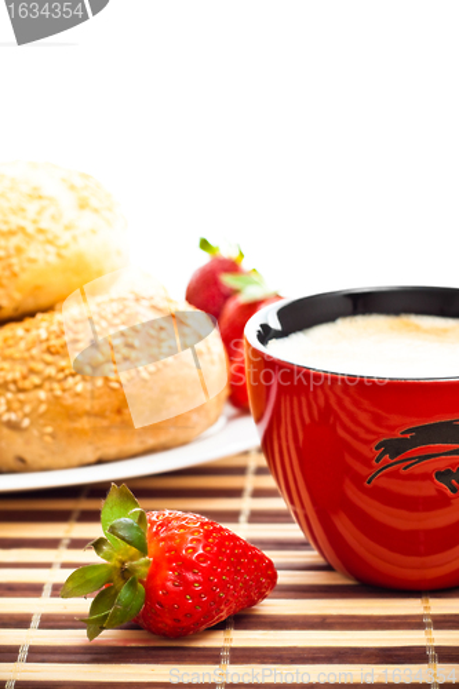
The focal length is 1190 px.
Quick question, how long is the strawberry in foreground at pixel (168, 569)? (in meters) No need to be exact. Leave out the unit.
0.05
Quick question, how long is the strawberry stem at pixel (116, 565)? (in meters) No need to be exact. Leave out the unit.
0.04
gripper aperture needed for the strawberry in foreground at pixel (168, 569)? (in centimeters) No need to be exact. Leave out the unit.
3
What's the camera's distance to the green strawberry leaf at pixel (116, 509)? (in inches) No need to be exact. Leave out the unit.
12
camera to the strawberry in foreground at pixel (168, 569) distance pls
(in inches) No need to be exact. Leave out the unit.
12
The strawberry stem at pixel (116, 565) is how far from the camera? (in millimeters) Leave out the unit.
301
